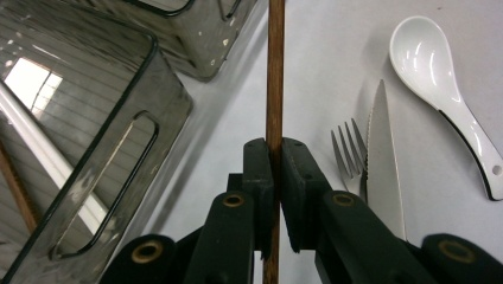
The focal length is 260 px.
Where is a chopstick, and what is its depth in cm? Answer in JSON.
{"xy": [277, 14], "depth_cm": 8.6}
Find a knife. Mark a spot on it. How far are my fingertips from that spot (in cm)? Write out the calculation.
Where the fingertips would meet: pixel (274, 157), depth ≈ 11.2 cm
Knife: pixel (383, 182), depth ≈ 17.0 cm
Forward = object depth - fingertip depth = 17.0 - 11.2 = 5.8 cm
Right of the fingertips ≈ 7.8 cm
Down from the fingertips ≈ 2.1 cm
Total distance = √(forward² + right² + down²) = √(5.8² + 7.8² + 2.1²) = 9.9 cm
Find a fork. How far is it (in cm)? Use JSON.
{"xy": [354, 173], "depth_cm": 17.6}
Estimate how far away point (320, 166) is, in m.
0.180
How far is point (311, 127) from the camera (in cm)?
18.8
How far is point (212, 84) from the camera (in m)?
0.201
